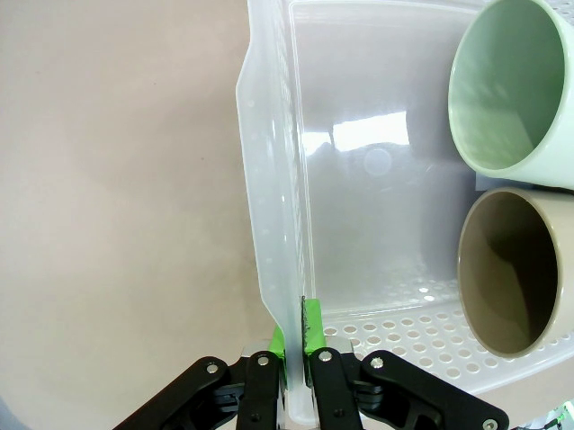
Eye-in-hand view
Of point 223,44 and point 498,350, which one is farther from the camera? point 223,44
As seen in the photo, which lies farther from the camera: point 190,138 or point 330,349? point 190,138
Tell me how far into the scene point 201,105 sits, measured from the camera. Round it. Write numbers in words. seventeen centimetres
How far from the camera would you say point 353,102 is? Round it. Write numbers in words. sixteen centimetres
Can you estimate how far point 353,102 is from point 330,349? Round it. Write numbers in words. twelve centimetres
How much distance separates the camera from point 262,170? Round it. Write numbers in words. nine centimetres
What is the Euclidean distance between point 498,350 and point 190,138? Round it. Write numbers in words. twenty centimetres
